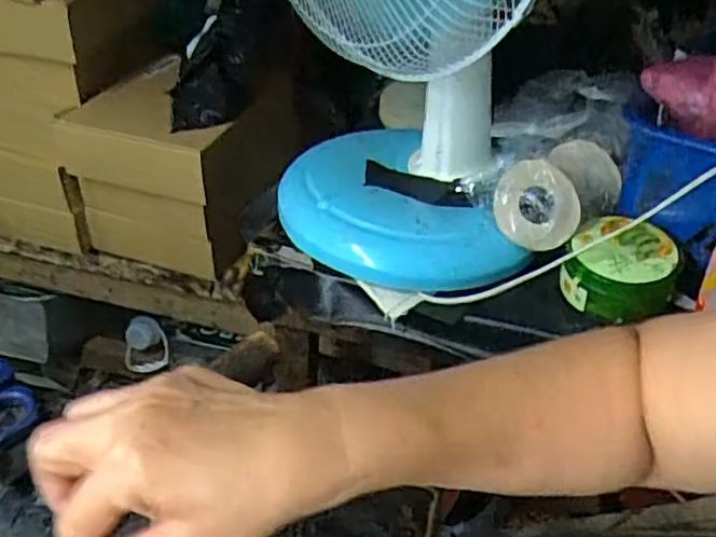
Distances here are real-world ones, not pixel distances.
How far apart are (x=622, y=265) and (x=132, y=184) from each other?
603 mm

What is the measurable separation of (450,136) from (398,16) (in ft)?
0.898

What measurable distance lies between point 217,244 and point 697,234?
57.6 cm

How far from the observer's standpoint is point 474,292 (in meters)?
0.656

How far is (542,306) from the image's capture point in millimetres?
655

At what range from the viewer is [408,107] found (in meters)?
1.071

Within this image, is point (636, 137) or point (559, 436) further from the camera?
point (636, 137)

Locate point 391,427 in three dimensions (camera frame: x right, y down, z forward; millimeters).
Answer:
(15, 70, 306)

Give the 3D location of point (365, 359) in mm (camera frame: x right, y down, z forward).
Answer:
(10, 129, 991)

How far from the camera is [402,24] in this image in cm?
51.8

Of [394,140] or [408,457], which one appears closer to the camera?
[408,457]

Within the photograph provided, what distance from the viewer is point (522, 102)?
814mm

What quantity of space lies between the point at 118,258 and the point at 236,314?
0.636ft

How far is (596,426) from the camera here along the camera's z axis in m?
0.354

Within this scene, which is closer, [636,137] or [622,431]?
[622,431]

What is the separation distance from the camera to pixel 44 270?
3.583 ft

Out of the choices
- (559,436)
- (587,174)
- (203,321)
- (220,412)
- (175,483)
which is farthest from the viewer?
(203,321)

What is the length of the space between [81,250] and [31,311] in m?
0.185

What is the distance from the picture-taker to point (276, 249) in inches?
28.63

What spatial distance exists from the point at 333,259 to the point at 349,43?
0.675ft

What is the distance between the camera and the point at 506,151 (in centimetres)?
75.6

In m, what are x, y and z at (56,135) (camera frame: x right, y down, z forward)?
(-0.393, -0.174, 0.912)

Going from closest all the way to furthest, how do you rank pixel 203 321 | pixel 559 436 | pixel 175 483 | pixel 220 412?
1. pixel 175 483
2. pixel 220 412
3. pixel 559 436
4. pixel 203 321
